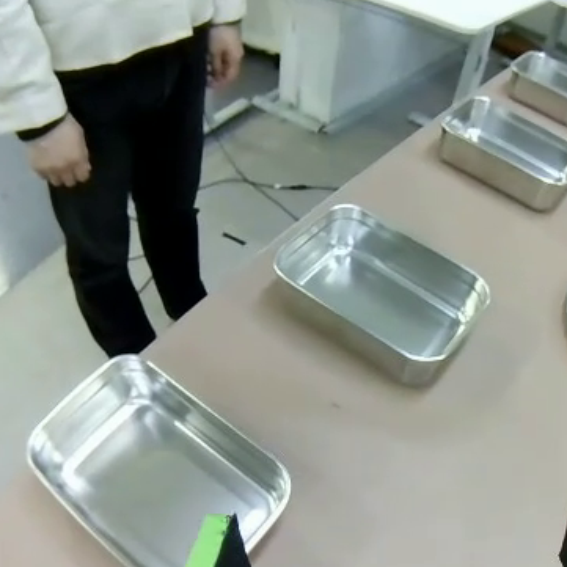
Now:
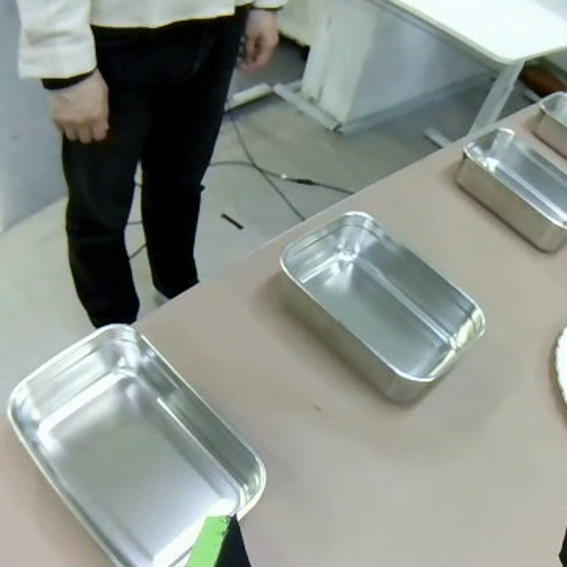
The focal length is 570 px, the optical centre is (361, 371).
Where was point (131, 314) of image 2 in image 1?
[143, 346]
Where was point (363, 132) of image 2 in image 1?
[348, 128]
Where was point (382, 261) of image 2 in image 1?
[378, 249]
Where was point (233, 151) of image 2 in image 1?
[223, 170]
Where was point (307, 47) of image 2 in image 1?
[277, 55]
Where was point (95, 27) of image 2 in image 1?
[59, 72]
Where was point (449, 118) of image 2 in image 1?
[432, 99]
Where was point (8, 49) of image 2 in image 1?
out of view
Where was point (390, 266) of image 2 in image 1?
[386, 252]
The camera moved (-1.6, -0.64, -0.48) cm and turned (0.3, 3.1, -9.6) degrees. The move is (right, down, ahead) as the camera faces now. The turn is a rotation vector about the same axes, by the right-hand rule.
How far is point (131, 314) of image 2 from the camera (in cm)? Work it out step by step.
In image 1: (143, 346)
Lens distortion: too large to triangulate
Depth by eye: about 139.8 cm
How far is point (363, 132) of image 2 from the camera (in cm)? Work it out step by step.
In image 1: (348, 128)
Lens distortion: too large to triangulate
Depth by eye: about 226.9 cm
